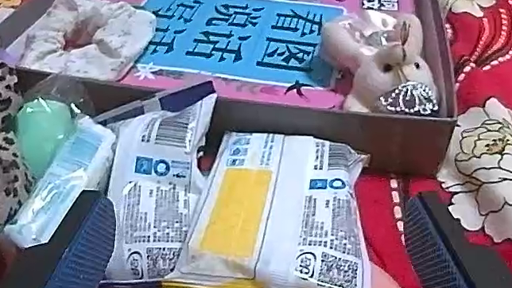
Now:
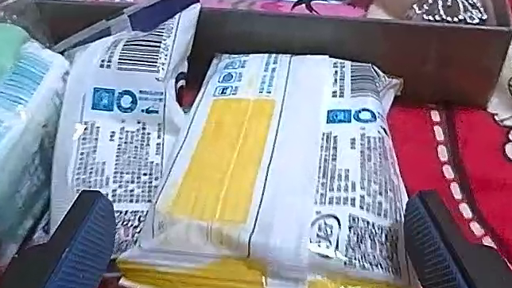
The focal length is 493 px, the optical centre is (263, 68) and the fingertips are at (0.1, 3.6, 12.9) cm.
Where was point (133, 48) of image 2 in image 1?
[167, 128]
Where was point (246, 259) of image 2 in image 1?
[252, 280]
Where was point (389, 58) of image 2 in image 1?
[360, 139]
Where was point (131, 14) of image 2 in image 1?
[161, 98]
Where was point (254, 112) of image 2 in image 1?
[256, 179]
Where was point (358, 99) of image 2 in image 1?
[333, 171]
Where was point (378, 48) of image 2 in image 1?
[351, 132]
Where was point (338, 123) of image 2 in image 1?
[317, 189]
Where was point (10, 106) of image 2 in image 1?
[74, 168]
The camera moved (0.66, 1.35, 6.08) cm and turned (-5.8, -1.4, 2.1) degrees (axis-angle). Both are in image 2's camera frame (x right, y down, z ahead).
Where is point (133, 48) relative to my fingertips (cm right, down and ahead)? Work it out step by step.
Match in image 1: (167, 128)
Lens distortion: small
Corrected for the turn = (167, 128) rotated by (5.8, 1.4, -2.1) degrees = (181, 81)
Shift in x = 181 - 133 = 48 px
Pixels from centre = 181 - 263 = -82 px
Depth = (focal length * move right - pixels from centre * move ahead) / shift = (493 * 0.66 - (-82) * 6.08) / 48 = (325.38 - (-498.56)) / 48 = 823.94 / 48 = 17.2 cm
Right of the camera = (x - centre x) * depth / focal length = (133 - 263) * 17.2 / 493 = -4.5 cm
Down from the camera = (y - centre y) * depth / focal length = (48 - 68) * 17.2 / 493 = -0.7 cm
Offset = (right, down, depth) - fingertips = (-4.5, -0.7, 17.2) - (0.1, 3.6, 12.9) = (-4.6, -4.3, 4.3) cm
Between the fingers? no
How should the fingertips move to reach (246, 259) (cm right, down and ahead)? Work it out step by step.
Match in image 1: (252, 280)
Lens distortion: too large to triangulate
Depth by eye ~ 11.1 cm
Right of the camera ~ -0.4 cm
Down from the camera ~ 4.6 cm
Offset = (right, down, depth) - fingertips = (-0.4, 4.6, 11.1) - (0.1, 3.6, 12.9) = (-0.5, 1.0, -1.8) cm
Between the fingers? yes
